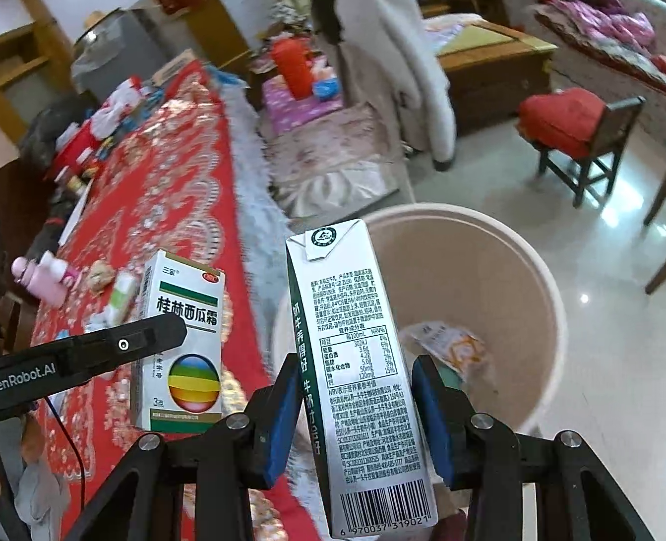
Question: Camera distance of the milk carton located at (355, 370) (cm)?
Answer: 9.4 centimetres, roughly.

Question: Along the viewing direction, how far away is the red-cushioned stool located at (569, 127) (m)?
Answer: It's about 0.717 metres away.

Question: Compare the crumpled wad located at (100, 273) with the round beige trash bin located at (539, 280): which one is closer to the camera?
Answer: The round beige trash bin, by the look of it.

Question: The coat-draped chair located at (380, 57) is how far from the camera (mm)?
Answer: It's roughly 469 millimetres from the lens.

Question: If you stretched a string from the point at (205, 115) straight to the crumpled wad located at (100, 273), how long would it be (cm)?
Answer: Around 46.3 centimetres, point to point.

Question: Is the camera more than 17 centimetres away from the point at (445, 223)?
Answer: Yes.

